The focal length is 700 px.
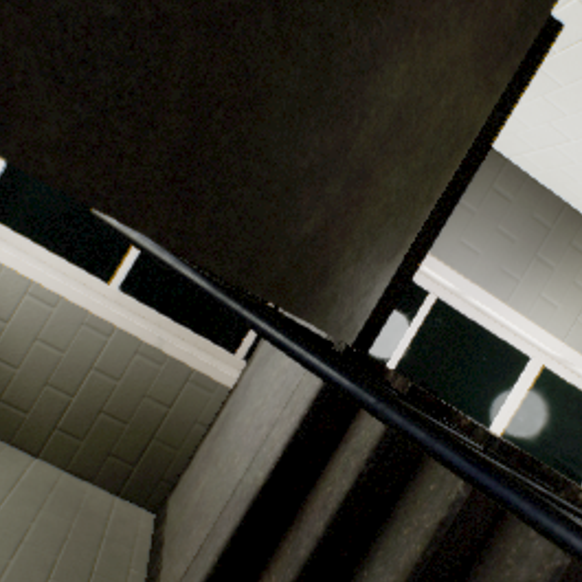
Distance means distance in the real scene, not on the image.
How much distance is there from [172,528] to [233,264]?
250cm

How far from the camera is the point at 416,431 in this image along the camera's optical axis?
3.89ft

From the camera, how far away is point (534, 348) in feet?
15.3

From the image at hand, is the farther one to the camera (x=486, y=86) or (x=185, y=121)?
(x=486, y=86)

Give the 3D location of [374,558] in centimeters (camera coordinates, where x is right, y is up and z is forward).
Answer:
(27, -85, 215)

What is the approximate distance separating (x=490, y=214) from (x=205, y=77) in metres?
3.63

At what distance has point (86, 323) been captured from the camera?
4.15 meters

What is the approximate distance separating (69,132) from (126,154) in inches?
4.4

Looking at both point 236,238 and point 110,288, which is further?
point 110,288

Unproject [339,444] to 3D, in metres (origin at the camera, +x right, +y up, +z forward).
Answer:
(0.18, -0.56, 2.50)

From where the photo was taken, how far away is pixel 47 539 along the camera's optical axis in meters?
3.32

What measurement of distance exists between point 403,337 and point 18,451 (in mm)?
2398

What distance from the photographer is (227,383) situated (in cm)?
425

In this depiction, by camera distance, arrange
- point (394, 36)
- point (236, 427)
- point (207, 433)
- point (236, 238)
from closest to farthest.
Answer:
point (236, 238) < point (394, 36) < point (236, 427) < point (207, 433)

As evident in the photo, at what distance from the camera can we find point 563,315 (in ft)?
14.8

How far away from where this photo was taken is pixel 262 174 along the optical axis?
1331 millimetres

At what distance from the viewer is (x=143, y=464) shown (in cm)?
424

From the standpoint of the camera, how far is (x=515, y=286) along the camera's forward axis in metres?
4.46

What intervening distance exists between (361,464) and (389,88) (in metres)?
1.17

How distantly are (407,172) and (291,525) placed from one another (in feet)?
4.35

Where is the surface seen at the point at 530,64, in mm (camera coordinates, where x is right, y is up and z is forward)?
(944, 874, 2722)

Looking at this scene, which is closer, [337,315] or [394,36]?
[394,36]

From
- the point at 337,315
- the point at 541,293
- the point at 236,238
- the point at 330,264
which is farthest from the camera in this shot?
the point at 541,293
